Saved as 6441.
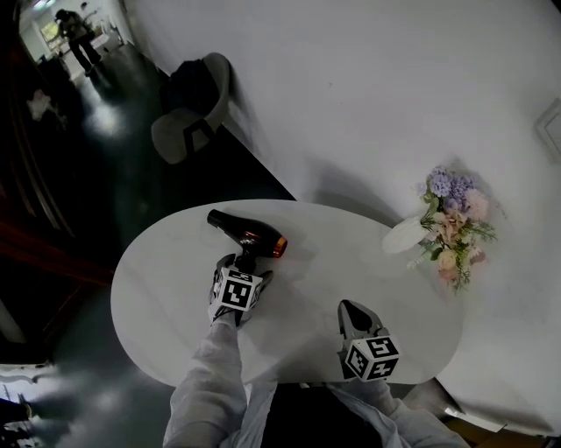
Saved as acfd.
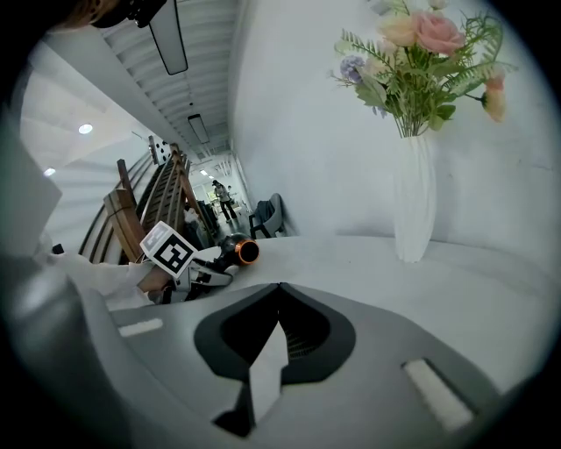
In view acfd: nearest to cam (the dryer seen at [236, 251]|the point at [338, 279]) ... point at [338, 279]
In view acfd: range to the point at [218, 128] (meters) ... 2.70
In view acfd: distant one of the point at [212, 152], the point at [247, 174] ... point at [212, 152]
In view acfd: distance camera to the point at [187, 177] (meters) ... 2.52
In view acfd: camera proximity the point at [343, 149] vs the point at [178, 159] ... point at [343, 149]
